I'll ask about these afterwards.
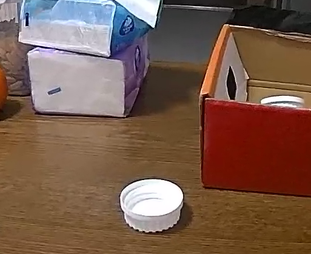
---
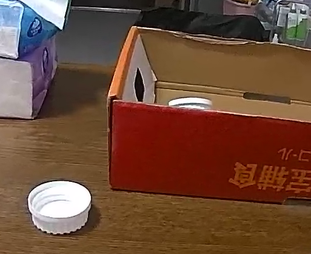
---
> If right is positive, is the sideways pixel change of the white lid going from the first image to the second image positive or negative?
negative
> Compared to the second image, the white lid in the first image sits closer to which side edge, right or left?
right
